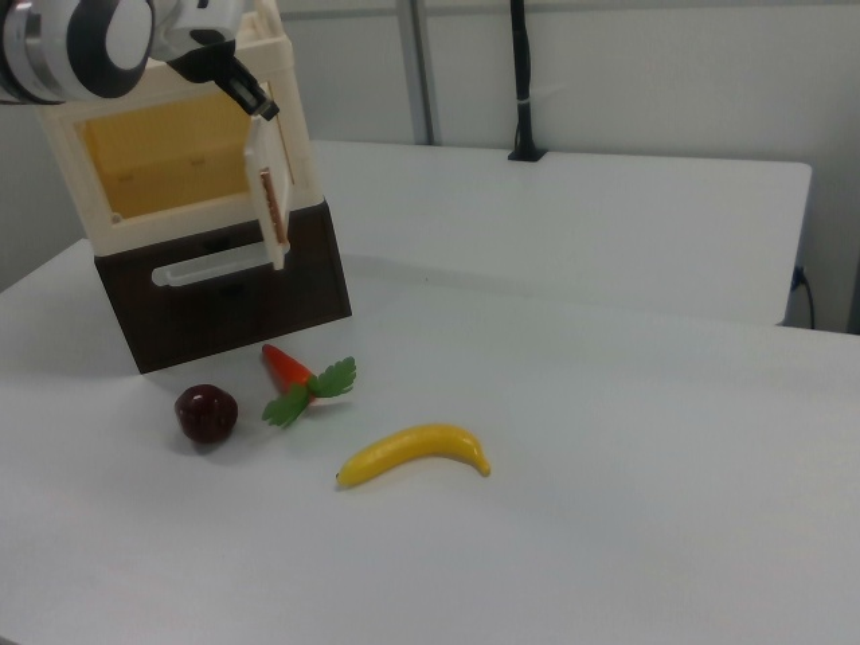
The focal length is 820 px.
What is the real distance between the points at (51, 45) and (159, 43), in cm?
13.2
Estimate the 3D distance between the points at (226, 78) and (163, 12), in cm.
11.6
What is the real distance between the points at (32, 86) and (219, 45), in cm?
20.2
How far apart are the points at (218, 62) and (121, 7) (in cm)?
16.6
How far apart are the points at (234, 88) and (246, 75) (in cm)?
3.4
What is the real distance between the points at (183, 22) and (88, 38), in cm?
12.4
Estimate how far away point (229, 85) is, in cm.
89.8
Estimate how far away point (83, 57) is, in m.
0.698
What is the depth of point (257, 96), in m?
0.906
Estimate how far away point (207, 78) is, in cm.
88.0
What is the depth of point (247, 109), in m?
0.909
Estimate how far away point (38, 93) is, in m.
0.743
